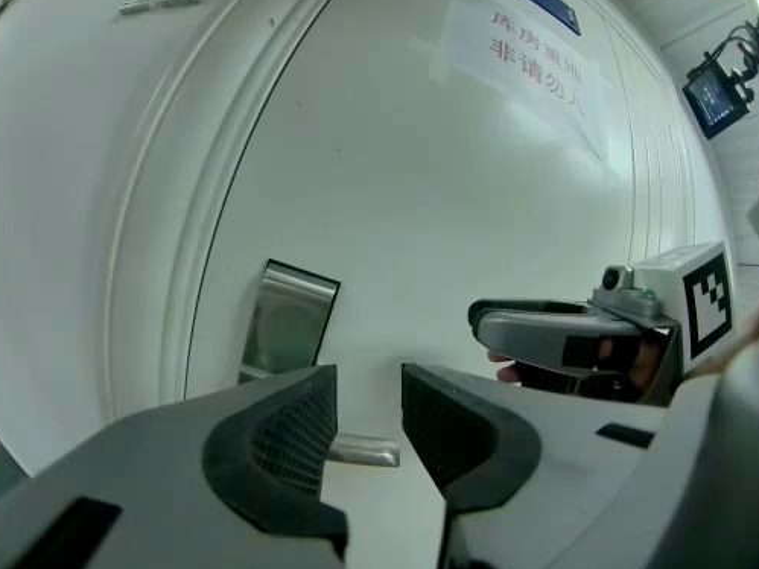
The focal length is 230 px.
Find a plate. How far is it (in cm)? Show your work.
Location: (288, 321)
Edge pixels: (251, 319), (321, 341)
Apparent size = sqrt((321 - 251)^2 + (341 - 319)^2) = 73 px
Physical size: about 6.8 cm
Distance from the camera = focal length * physical size / apparent size = 230 * 6.8 / 73 = 21.4 cm
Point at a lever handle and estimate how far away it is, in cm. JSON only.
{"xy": [365, 451], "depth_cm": 15.9}
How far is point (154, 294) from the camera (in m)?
0.180
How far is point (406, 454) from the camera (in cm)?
23.0
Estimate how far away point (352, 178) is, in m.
0.210
